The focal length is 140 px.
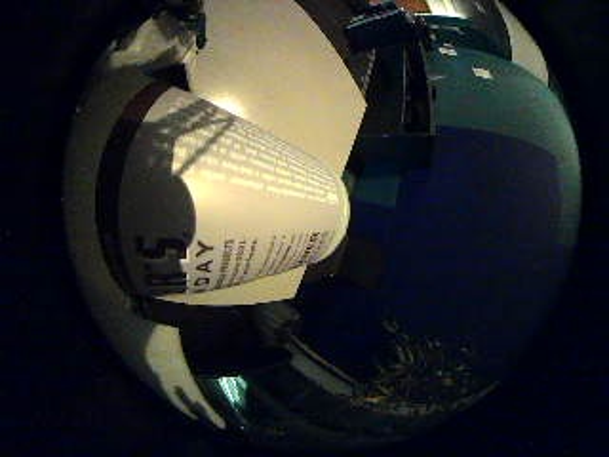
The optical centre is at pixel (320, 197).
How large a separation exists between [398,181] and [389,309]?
3.961 ft

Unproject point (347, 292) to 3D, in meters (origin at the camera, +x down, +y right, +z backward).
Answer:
(0.992, 0.239, -1.233)

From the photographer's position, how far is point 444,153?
3.473 ft

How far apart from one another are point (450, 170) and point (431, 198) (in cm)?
33.3

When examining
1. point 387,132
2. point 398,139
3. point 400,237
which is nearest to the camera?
point 398,139

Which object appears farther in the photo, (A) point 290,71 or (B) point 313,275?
(B) point 313,275

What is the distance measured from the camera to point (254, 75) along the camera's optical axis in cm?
22.1

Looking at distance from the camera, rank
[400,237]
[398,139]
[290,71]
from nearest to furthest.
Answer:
[290,71] → [398,139] → [400,237]

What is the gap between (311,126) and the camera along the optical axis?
1.197 feet

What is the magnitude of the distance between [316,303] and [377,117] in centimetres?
203.2

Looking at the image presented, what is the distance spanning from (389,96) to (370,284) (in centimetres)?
177.7

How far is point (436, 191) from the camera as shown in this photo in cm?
105.0

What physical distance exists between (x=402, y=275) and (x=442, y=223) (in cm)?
55.9

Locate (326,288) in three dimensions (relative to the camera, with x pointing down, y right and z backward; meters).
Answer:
(1.045, 0.032, -1.378)

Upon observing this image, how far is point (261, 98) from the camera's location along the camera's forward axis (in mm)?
248

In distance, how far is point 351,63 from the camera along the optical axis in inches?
52.75

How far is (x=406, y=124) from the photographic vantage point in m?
0.96

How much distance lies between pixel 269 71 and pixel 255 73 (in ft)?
0.12

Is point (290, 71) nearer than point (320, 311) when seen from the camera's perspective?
Yes

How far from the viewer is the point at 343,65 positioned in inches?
16.70

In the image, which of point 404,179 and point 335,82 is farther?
point 404,179

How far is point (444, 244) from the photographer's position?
0.92 m

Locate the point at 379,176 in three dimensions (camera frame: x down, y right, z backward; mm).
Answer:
(-177, 584, -1415)
